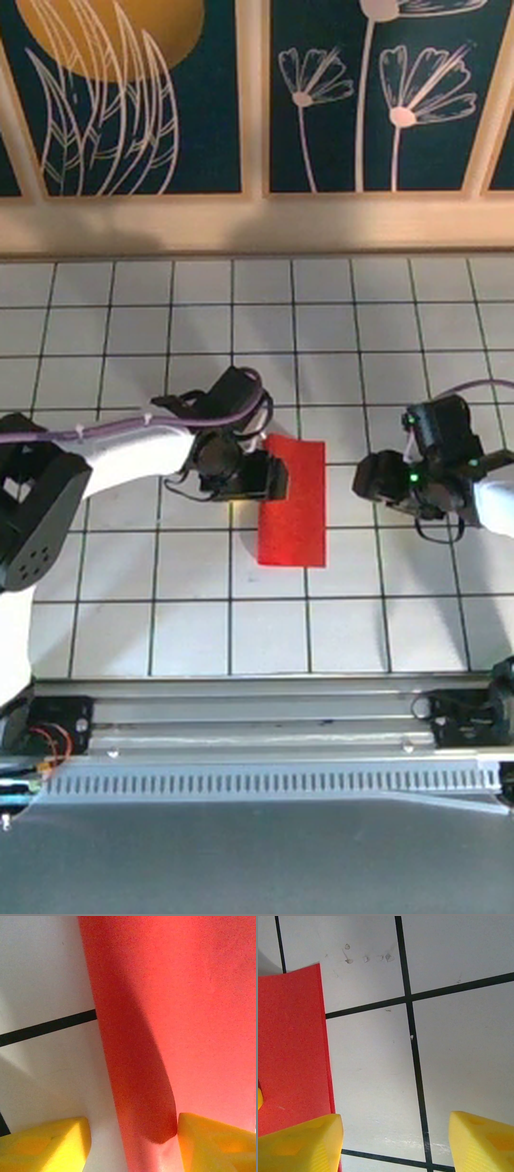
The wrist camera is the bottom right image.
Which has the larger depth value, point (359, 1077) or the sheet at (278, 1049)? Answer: sheet at (278, 1049)
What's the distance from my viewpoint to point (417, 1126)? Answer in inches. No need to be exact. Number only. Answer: 5
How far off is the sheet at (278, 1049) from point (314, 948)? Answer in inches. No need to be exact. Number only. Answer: 3
